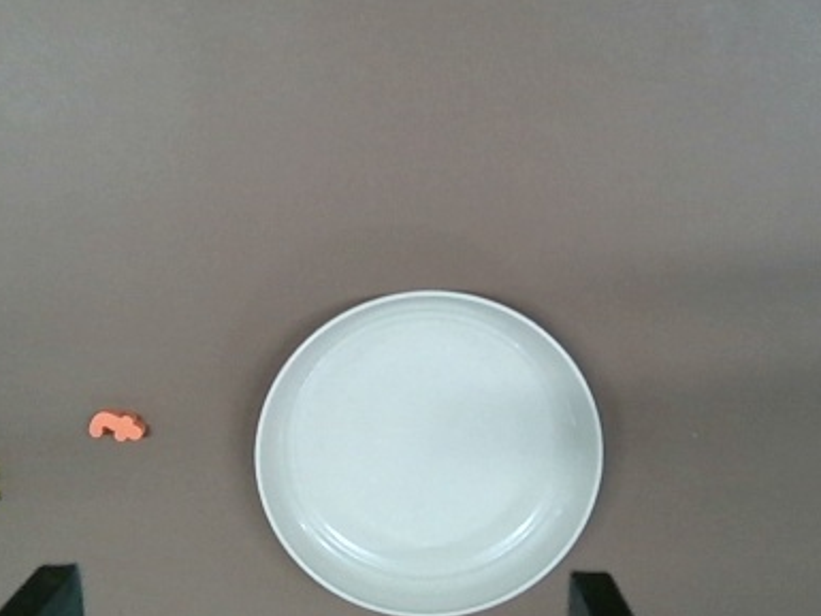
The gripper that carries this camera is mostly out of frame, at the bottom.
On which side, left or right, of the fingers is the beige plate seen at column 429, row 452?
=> Right.
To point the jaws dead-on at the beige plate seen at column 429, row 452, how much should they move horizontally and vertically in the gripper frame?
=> 3.9 centimeters to the right; 7.5 centimeters down.
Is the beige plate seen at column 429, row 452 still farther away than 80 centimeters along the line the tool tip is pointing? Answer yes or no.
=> No.
